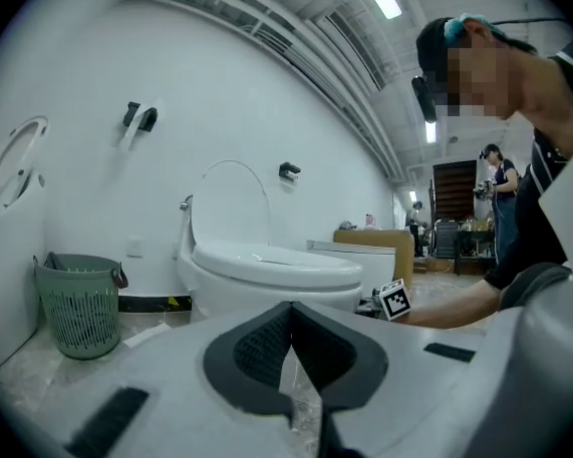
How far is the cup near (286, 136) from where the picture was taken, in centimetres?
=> No cup in view
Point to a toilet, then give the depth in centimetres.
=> (270, 270), 19.2 cm
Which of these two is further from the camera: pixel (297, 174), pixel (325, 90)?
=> pixel (325, 90)
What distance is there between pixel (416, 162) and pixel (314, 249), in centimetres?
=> 417.2
